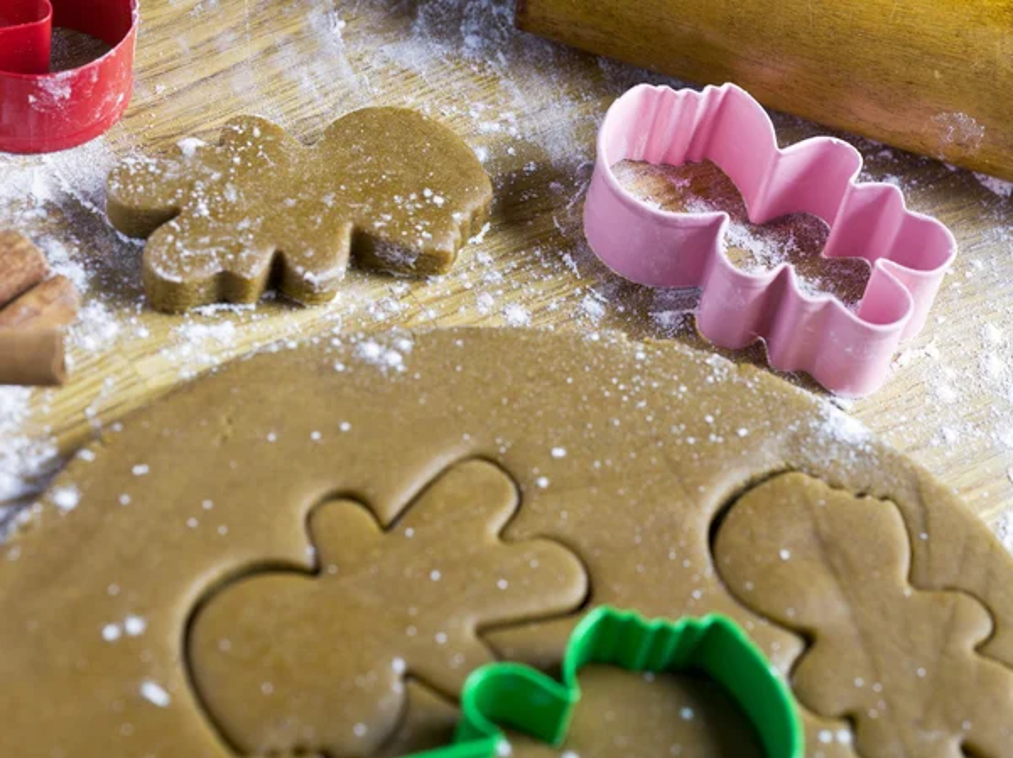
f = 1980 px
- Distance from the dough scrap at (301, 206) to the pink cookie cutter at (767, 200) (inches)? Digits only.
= 3.8
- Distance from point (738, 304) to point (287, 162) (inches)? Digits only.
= 3.7
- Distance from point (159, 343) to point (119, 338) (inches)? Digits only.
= 0.3
